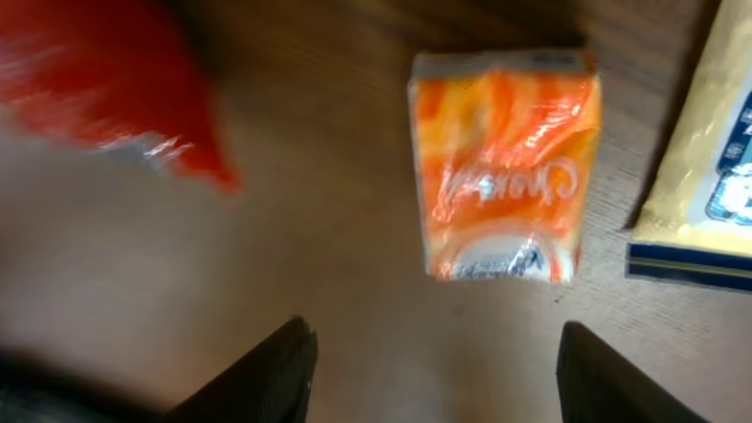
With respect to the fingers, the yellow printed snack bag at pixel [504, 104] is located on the right.
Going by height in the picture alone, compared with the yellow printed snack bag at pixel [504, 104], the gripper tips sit lower.
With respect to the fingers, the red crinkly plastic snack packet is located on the left.
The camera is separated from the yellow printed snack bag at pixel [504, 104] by 12.2 centimeters.
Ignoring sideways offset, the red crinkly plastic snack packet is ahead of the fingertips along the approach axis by 4.7 centimeters.
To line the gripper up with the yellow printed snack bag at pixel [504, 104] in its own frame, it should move 1.9 centimeters to the right and 3.7 centimeters up.
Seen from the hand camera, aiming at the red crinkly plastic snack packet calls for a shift up.
